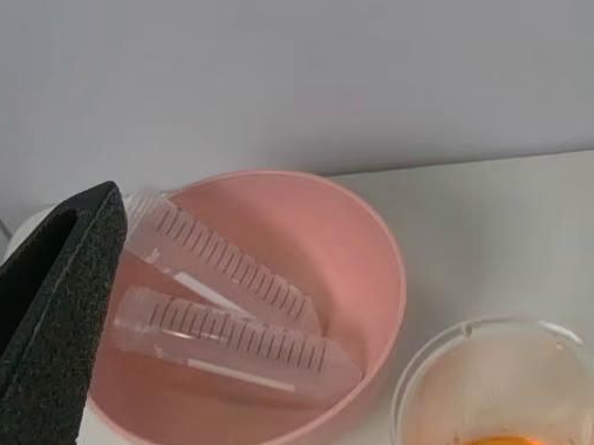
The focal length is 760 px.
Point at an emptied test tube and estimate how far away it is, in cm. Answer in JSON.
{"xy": [205, 337], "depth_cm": 34.6}
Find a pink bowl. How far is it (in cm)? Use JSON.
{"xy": [288, 214], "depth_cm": 38.5}
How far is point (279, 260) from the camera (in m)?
0.40
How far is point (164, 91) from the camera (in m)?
0.41
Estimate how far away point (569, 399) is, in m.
0.29
